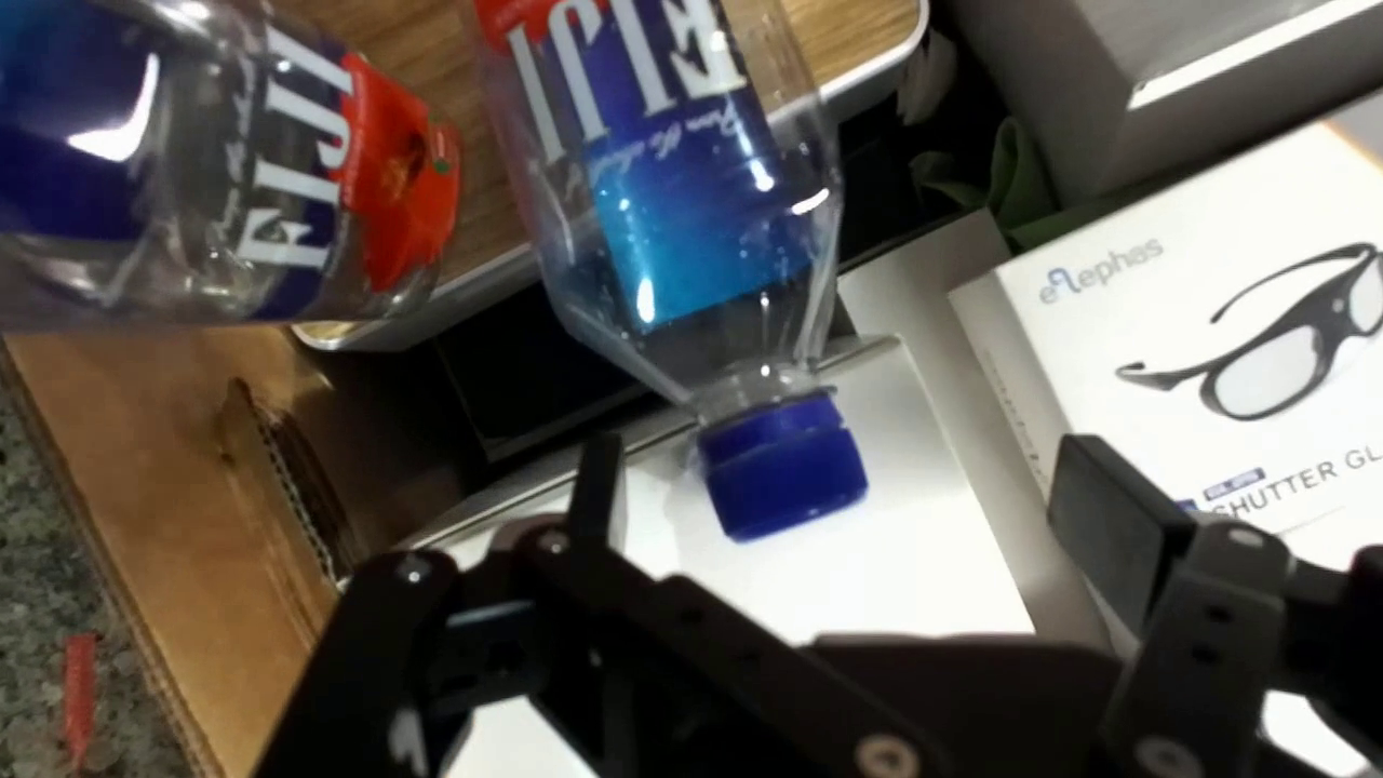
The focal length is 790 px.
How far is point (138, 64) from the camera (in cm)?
10.7
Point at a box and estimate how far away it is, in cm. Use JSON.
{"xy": [1173, 333], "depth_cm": 17.4}
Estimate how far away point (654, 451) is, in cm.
17.7
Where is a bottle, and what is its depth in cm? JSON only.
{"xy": [650, 93], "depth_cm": 14.1}
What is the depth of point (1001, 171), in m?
0.241
